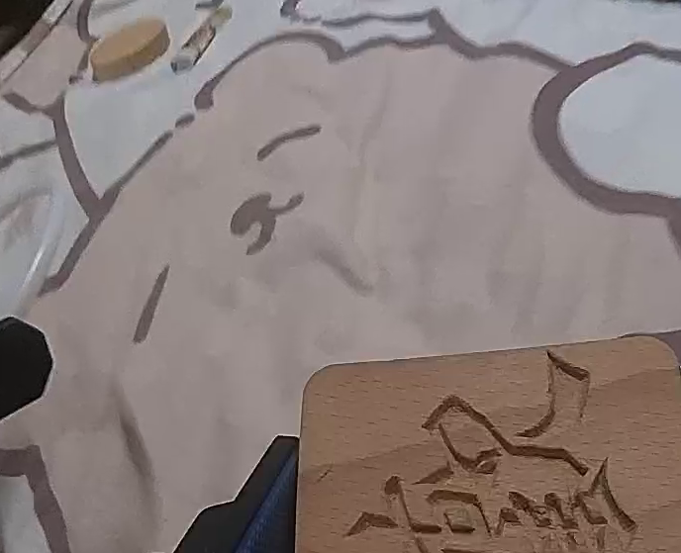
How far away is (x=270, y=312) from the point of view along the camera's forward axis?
21.5 cm

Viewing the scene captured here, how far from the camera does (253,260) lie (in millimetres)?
236

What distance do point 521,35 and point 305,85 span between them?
0.117m

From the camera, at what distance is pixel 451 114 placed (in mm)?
257

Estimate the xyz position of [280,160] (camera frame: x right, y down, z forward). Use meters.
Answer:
(-0.029, -0.052, 0.278)

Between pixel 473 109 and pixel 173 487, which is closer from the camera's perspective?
pixel 173 487

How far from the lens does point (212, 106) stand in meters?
0.341

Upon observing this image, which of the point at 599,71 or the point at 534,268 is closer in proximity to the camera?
the point at 534,268

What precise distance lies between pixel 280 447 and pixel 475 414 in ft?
0.124

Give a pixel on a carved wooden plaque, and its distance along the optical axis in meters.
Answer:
[511,516], 0.091 meters

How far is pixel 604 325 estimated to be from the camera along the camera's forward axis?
16.2cm

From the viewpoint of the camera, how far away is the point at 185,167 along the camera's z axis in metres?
0.302

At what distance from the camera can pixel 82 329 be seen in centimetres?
24.8

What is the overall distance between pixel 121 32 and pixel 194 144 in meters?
0.225

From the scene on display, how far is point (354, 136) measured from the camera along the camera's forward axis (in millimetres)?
272

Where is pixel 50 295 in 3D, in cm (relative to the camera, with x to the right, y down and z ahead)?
(-14.3, 0.8, 27.4)

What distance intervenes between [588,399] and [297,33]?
1.103 ft
